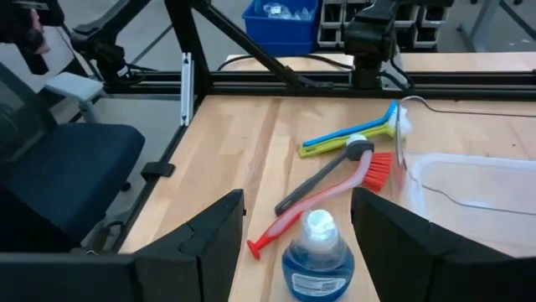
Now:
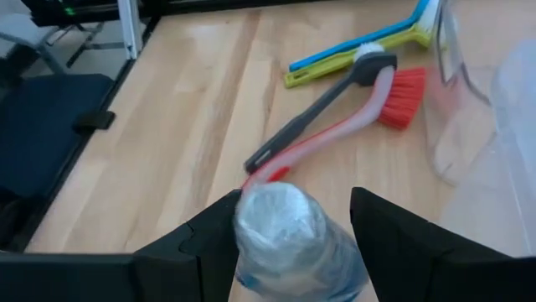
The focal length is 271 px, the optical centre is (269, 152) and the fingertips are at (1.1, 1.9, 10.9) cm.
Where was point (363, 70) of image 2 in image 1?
[352, 151]
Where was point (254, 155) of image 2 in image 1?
[281, 203]
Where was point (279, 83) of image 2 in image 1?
[295, 154]
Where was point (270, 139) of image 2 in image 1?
[291, 192]
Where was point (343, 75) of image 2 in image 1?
[339, 153]
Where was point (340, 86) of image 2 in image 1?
[337, 160]
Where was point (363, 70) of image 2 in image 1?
[353, 150]
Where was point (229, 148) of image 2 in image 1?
[261, 197]
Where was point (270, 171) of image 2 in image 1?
[290, 215]
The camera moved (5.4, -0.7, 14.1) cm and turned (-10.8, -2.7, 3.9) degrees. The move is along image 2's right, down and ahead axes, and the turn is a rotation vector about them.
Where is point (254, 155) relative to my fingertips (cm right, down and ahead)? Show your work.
Same point in image 1: (281, 203)
Lens distortion: small
With the camera's turn undone = (281, 203) rotated by (10.8, 2.7, -3.9) degrees = (295, 150)
Shift in x = 295 - 254 = 41 px
Pixels from centre = 295 - 269 = 26 px
Depth = (focal length · move right - pixels from centre · move ahead) / shift = (271 · 5.4 - 26 · 14.1) / 41 = (1463.4 - 366.6) / 41 = 1096.8 / 41 = 26.8 cm
Right of the camera = (x - centre x) · depth / focal length = (254 - 269) · 26.8 / 271 = -1.5 cm
Down from the camera = (y - centre y) · depth / focal length = (155 - 152) · 26.8 / 271 = 0.3 cm
From the fingertips = (right, down, depth) - fingertips = (-1.5, 0.3, 26.8) - (1.1, 1.9, 10.9) = (-2.6, -1.6, 15.9) cm
Between the fingers? no
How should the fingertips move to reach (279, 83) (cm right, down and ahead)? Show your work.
Same point in image 1: (295, 154)
Lens distortion: small
With the camera's turn undone = (295, 154) rotated by (10.8, 2.7, -3.9) degrees = (307, 100)
Shift in x = 307 - 279 = 28 px
Pixels from centre = 307 - 269 = 38 px
Depth = (focal length · move right - pixels from centre · move ahead) / shift = (271 · 5.4 - 38 · 14.1) / 28 = (1463.4 - 535.8) / 28 = 927.6 / 28 = 33.1 cm
Right of the camera = (x - centre x) · depth / focal length = (279 - 269) · 33.1 / 271 = 1.2 cm
Down from the camera = (y - centre y) · depth / focal length = (83 - 152) · 33.1 / 271 = -8.4 cm
From the fingertips = (right, down, depth) - fingertips = (1.2, -8.4, 33.1) - (1.1, 1.9, 10.9) = (0.1, -10.3, 22.2) cm
Between the fingers? no
